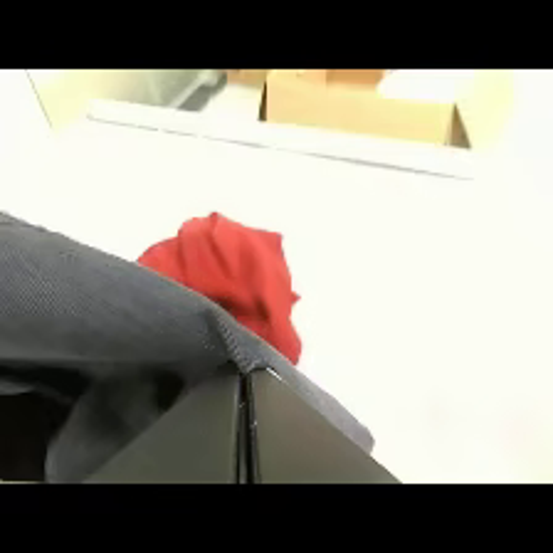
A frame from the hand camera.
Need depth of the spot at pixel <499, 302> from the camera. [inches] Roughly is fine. Close to 34 in.
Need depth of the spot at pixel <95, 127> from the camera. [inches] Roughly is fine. Close to 57 in.
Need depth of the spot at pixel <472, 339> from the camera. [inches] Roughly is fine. Close to 32 in.
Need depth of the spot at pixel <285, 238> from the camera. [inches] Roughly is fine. Close to 41 in.
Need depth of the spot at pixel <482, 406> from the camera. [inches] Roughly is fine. Close to 29 in.
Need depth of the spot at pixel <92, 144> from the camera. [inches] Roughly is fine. Close to 54 in.
